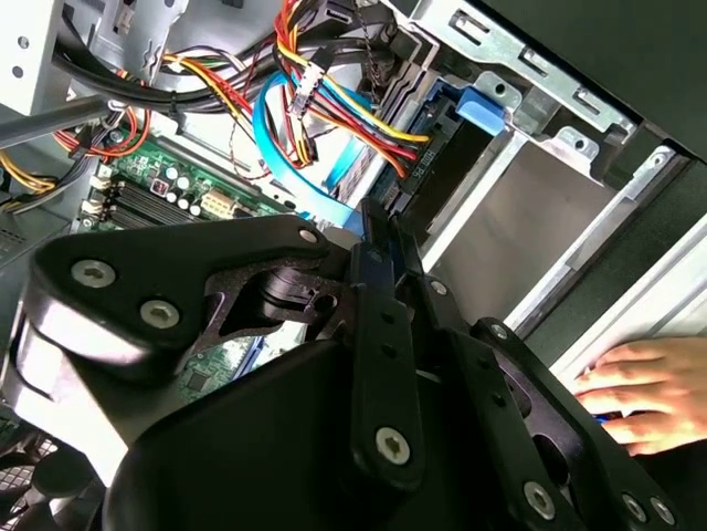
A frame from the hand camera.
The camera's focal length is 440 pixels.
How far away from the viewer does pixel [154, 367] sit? 6.7 cm
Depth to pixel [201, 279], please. 8.0 cm
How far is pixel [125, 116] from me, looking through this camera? 28.3 cm
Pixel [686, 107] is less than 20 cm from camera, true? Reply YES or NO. YES
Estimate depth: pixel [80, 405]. 6.7 cm
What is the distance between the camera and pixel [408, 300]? 12.6 cm
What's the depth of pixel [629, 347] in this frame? 37.6 cm
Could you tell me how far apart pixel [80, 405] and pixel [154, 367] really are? 1.3 cm
